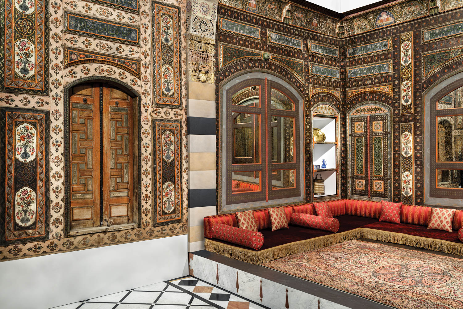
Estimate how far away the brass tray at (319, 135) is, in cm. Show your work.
Edge pixels: (317, 128), (317, 142)
Physical size: about 29.5 cm
Size in pixels = 142 - 128 = 14 px
Focal length: about 350 px
Distance from the camera = focal length * physical size / size in pixels = 350 * 29.5 / 14 = 737.5 cm
